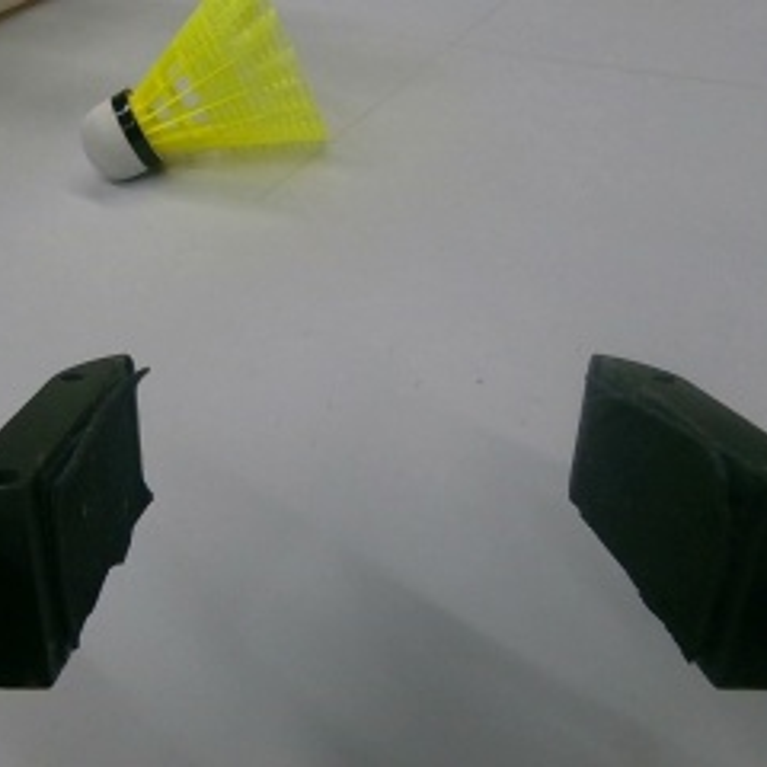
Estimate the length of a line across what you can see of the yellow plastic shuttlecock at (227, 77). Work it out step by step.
Actual size ≈ 6.7 cm
Edges: (101, 102), (298, 64)
Size in pixels = sqrt((298 - 101)^2 + (102 - 64)^2) = 201 px
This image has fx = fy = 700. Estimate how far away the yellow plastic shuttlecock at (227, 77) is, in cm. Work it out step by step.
Depth = focal length * actual size / size in pixels = 700 * 6.7 / 201 = 23.3 cm
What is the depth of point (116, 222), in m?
0.23
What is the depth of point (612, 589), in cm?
12.5
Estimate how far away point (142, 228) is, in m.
0.23
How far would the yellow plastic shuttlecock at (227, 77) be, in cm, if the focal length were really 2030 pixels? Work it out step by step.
Depth = focal length * actual size / size in pixels = 2030 * 6.7 / 201 = 67.7 cm
